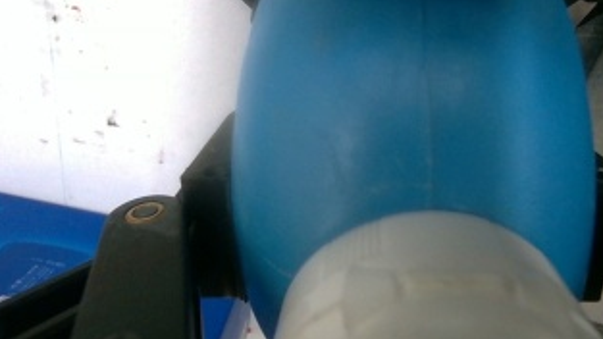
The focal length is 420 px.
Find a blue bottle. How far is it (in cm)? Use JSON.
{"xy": [413, 97], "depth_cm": 6.3}
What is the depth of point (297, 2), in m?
0.069
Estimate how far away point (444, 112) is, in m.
0.063
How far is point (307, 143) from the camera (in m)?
0.066
